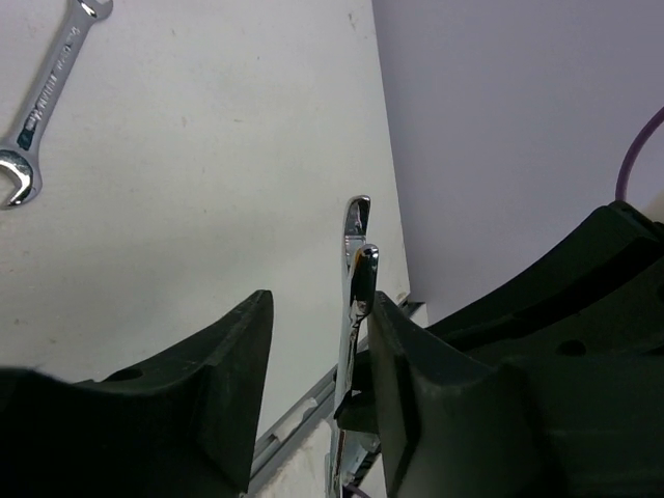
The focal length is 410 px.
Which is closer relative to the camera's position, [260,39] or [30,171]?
[30,171]

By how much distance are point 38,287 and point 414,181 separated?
62.1 cm

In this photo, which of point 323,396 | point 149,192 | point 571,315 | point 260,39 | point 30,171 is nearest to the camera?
point 571,315

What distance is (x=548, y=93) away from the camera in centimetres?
62.0

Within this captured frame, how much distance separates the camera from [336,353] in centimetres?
47.9

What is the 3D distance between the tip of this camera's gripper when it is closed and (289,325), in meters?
0.260

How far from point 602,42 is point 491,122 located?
0.588 feet

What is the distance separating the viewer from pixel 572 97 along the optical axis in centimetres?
60.8

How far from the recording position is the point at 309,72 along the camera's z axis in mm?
474

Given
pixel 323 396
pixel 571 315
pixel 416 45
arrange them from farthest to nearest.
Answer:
1. pixel 416 45
2. pixel 323 396
3. pixel 571 315

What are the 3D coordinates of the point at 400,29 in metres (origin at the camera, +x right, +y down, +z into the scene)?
(0.115, -0.388, 0.694)

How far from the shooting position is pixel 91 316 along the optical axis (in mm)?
229

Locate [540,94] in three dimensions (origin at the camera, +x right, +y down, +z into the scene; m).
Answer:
(0.320, -0.249, 0.625)

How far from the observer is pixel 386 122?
0.698 metres

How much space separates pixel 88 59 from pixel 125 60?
0.026 m

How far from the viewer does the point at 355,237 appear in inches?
4.79

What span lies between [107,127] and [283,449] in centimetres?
30.5

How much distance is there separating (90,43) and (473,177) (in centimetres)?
59.0

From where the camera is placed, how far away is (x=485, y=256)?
2.310ft

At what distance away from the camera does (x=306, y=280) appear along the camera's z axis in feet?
1.417

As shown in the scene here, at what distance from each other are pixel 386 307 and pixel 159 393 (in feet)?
0.259

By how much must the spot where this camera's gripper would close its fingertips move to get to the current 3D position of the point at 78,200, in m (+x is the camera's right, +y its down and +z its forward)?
(-0.139, -0.047, 0.077)

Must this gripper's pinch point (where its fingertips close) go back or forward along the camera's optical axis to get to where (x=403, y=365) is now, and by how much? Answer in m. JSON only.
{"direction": "back", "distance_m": 0.069}

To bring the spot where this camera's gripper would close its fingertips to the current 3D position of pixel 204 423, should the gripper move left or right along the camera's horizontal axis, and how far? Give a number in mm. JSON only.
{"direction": "left", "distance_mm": 17}

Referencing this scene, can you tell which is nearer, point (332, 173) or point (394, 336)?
point (394, 336)

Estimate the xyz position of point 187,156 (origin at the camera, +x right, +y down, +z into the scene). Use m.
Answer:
(-0.109, -0.073, 0.300)

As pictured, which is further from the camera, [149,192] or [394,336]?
[149,192]
